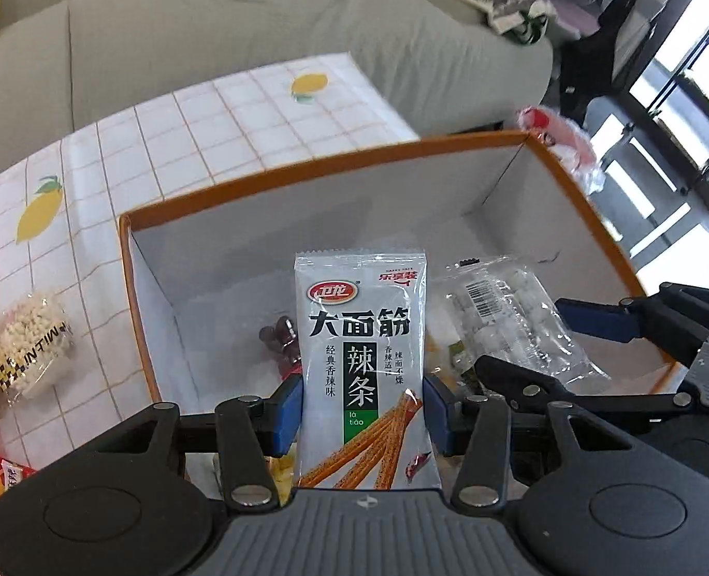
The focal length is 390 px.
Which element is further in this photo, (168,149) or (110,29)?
(110,29)

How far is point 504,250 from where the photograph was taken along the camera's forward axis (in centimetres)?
34.1

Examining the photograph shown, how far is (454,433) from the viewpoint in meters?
0.096

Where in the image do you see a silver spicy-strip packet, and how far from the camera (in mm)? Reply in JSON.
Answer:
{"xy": [362, 339], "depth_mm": 148}

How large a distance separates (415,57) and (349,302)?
603mm

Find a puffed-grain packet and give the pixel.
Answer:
(33,350)

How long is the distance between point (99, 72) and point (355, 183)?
17.92 inches

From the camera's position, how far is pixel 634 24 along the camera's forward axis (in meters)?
0.668

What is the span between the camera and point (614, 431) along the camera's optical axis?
70 millimetres

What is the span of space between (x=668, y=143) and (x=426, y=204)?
1.866 meters

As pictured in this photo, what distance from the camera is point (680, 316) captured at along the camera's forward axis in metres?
0.134

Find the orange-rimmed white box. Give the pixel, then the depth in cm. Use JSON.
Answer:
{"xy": [313, 181], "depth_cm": 21.6}

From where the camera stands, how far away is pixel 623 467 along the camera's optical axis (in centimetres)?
5.6

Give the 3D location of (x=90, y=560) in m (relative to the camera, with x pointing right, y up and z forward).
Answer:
(-0.040, -0.041, 0.036)

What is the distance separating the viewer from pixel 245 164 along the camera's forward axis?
0.343 m

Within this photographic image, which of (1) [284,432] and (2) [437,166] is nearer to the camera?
(1) [284,432]

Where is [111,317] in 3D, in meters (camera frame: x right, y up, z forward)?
(-0.188, -0.022, 0.255)

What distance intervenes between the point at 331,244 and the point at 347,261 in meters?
0.140

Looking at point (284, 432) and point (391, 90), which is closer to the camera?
point (284, 432)

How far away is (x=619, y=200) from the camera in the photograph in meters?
1.503
